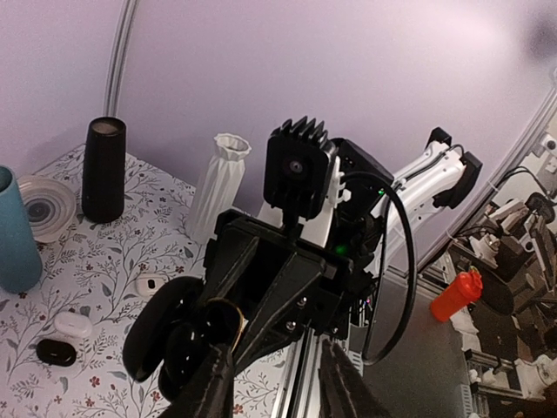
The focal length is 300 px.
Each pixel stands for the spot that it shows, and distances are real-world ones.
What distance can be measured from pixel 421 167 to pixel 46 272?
0.640 meters

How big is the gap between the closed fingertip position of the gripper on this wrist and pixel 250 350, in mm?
42

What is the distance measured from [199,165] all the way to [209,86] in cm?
22.7

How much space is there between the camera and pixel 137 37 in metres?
0.641

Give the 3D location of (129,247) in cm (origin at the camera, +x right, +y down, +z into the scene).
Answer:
(-29.7, 8.6, 54.8)

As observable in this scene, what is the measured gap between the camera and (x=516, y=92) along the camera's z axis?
50.1cm

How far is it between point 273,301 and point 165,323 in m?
0.061

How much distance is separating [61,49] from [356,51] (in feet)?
2.128

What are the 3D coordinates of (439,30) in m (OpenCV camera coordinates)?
(0.349, -0.372, 0.494)

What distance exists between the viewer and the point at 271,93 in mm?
660

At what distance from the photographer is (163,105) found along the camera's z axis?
2.407 feet

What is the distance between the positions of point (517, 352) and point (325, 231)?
10.031 ft

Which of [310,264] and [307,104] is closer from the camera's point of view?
[310,264]

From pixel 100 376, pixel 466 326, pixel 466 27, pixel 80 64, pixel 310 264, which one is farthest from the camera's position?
pixel 466 326

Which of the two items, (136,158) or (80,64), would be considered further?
(136,158)

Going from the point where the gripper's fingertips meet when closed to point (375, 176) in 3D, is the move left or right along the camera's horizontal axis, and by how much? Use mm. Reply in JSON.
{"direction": "right", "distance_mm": 81}

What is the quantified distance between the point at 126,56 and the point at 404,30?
0.700 metres

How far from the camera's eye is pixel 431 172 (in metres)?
0.362

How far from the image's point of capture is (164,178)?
0.750 meters

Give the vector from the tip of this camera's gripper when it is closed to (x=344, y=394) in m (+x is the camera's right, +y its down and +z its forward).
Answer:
(0.017, -0.003, -0.030)

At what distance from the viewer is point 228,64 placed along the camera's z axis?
642mm

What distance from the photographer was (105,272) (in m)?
0.483

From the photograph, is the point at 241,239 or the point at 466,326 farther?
the point at 466,326

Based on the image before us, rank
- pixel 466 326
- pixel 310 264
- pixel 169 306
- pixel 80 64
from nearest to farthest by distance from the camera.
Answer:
pixel 169 306 → pixel 310 264 → pixel 80 64 → pixel 466 326

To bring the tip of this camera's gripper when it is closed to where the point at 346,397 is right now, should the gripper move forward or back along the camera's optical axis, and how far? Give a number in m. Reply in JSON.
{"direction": "back", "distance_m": 0.031}

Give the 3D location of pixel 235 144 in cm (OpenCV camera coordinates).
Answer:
(-7.8, -11.7, 55.9)

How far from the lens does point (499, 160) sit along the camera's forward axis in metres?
0.595
